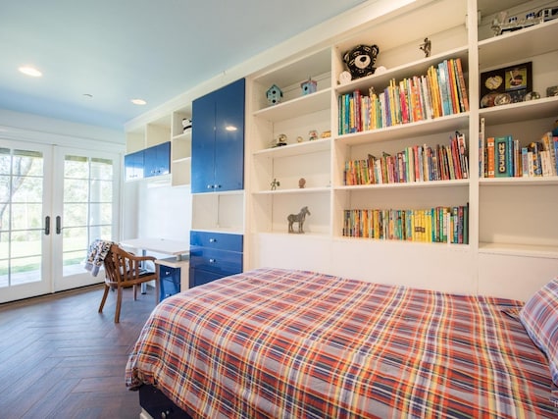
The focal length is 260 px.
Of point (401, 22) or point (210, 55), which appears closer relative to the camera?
point (401, 22)

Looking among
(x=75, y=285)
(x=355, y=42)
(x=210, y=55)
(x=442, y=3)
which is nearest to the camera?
(x=442, y=3)

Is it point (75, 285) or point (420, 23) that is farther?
point (75, 285)

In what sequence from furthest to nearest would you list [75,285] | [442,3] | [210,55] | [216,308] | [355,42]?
[75,285]
[210,55]
[355,42]
[442,3]
[216,308]

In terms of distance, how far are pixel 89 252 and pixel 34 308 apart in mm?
1099

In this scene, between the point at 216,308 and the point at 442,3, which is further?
the point at 442,3

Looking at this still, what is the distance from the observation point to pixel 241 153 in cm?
238

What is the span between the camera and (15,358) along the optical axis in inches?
81.5

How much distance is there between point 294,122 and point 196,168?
1.15 meters

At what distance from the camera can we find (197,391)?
1.00 m

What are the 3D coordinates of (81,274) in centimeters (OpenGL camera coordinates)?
(-309, -101, -400)

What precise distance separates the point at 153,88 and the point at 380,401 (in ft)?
10.6

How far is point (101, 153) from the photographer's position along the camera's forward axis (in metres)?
4.19

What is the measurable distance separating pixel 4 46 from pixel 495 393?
3501 millimetres

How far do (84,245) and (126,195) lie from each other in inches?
39.3

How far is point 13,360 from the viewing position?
80.4 inches

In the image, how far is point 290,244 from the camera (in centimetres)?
214

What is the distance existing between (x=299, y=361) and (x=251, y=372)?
0.61 ft

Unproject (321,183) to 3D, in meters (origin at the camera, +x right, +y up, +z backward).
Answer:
(0.37, 0.23, -2.27)

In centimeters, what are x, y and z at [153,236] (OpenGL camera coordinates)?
(-200, -44, -409)

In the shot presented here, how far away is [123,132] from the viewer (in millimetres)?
4395

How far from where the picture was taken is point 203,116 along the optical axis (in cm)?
271

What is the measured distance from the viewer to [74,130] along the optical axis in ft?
12.7
